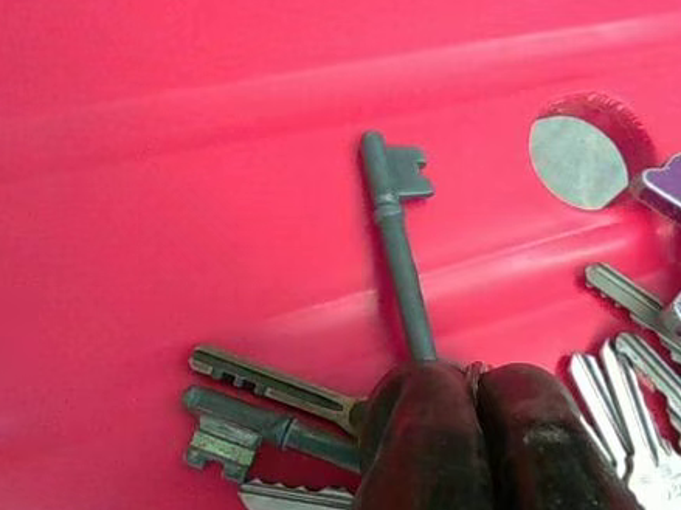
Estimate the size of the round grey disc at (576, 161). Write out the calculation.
Real size ≈ 2.5 cm
Opposite edges: (536, 121), (613, 198)
Size in pixels = √((613 − 536)² + (198 − 121)²) = 109 px
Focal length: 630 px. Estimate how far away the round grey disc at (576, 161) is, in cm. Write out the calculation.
Distance = focal length × real size / size in pixels = 630 × 2.5 / 109 = 14.4 cm
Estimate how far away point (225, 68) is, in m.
0.122
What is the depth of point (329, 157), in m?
0.125
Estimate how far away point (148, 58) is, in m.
0.119
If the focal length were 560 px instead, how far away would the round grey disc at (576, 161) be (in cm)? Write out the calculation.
Distance = focal length × real size / size in pixels = 560 × 2.5 / 109 = 12.8 cm
